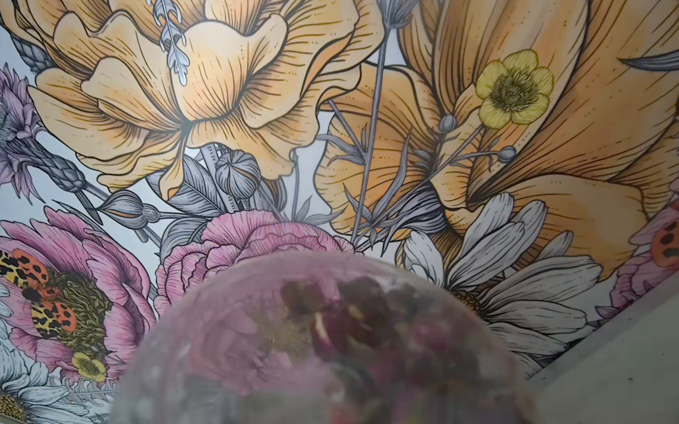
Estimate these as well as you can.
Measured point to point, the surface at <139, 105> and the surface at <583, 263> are 19.8 inches apart.
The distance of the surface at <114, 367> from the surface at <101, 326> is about 3.2 inches.
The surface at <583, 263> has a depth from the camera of 15.1 inches.
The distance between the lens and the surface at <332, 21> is 11.7 inches.
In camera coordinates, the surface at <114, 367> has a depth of 18.1 inches.
